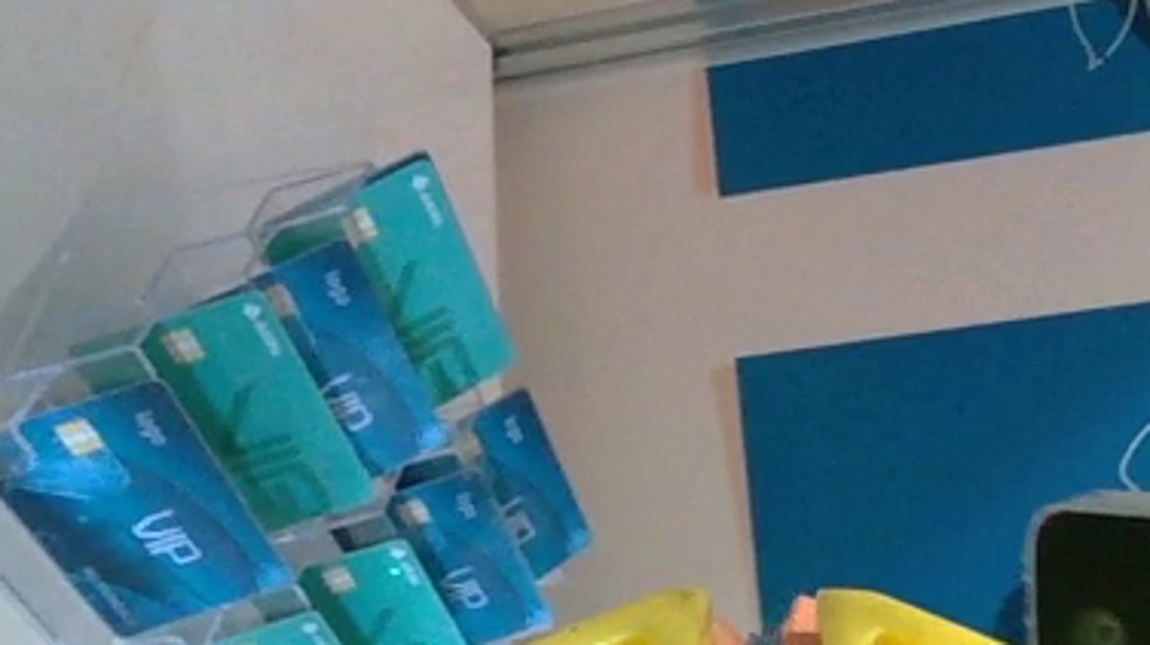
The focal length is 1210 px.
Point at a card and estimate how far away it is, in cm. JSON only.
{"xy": [114, 484], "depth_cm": 32.3}
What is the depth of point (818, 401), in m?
0.756
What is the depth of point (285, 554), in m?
0.381
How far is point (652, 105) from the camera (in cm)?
83.8
